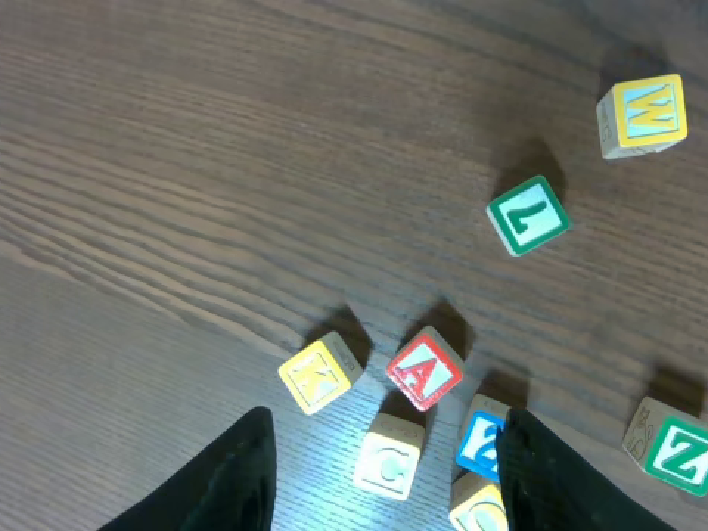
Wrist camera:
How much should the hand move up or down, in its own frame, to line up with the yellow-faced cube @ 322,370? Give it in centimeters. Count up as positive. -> -8.7
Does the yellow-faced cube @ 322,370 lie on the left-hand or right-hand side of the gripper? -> left
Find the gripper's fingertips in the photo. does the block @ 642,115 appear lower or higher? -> higher
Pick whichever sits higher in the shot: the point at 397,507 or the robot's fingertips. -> the robot's fingertips
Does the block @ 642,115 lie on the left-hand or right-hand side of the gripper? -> right
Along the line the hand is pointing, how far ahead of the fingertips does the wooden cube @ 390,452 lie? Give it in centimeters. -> 10.7
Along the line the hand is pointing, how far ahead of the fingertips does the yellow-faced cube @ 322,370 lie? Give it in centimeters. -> 12.9
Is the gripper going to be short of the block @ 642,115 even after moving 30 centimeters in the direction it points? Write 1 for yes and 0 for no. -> 0
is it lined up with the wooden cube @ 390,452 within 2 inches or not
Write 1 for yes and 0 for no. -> 0
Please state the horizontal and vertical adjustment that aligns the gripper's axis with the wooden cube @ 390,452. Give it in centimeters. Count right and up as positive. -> [0.4, -12.0]
